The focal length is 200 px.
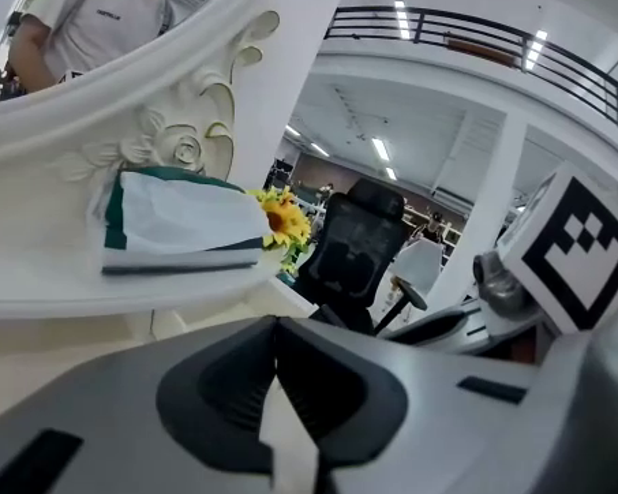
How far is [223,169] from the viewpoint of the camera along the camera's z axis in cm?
25.9

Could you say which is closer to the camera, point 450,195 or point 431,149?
point 431,149

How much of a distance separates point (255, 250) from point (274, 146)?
26.7cm

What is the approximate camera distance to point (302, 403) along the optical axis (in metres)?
0.090

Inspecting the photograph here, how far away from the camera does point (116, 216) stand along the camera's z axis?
10.8cm

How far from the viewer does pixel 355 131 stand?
3.866m

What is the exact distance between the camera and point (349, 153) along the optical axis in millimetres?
4503

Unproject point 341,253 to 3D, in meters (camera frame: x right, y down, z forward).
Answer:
(0.195, 0.038, 1.242)

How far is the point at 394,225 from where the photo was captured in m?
1.180

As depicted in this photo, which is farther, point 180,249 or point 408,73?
point 408,73

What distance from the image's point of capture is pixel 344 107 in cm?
310.5

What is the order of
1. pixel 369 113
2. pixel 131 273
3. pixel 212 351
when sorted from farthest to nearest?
pixel 369 113 → pixel 131 273 → pixel 212 351

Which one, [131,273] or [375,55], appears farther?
[375,55]

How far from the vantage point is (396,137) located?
354.8 cm

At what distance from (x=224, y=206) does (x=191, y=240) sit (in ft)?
0.196

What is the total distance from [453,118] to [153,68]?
120.49 inches

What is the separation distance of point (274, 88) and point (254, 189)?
199 millimetres

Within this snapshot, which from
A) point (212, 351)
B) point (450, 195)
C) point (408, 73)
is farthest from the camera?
point (450, 195)

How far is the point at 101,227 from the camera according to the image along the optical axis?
0.098 metres

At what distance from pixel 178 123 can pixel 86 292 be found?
0.188 meters

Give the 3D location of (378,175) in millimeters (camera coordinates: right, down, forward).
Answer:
(1753, -1721, 4862)

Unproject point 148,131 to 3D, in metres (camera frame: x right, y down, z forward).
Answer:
(-0.165, -0.118, 0.153)

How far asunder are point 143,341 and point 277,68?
0.440m
